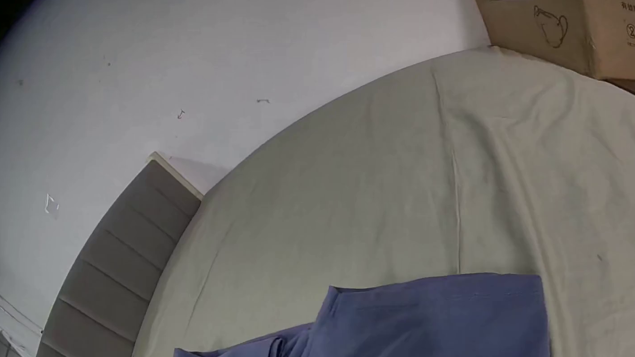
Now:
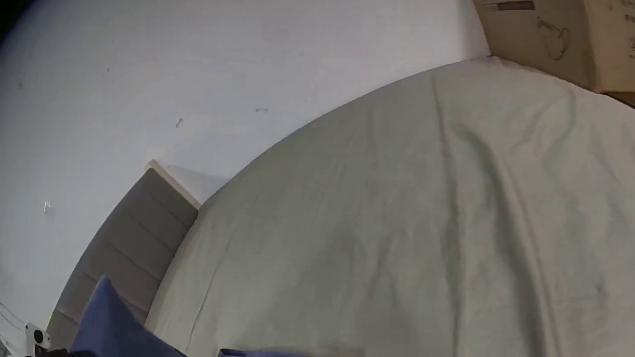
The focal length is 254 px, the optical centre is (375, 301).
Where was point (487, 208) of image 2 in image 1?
[485, 182]
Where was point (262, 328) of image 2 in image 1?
[259, 307]
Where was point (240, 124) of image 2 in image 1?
[241, 115]
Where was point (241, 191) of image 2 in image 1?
[242, 180]
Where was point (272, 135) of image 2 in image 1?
[272, 126]
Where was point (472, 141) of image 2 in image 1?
[470, 122]
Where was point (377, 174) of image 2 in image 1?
[375, 155]
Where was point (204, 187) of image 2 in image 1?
[206, 178]
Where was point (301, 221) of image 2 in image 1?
[300, 204]
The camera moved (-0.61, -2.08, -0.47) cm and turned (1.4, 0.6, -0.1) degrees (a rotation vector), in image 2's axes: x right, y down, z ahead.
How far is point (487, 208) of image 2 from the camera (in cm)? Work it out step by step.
Same point in image 1: (485, 182)
Lens distortion: too large to triangulate
Estimated depth ≈ 24.8 cm
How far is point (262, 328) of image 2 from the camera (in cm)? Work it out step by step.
Same point in image 1: (259, 307)
Lens distortion: too large to triangulate
Estimated depth ≈ 31.4 cm
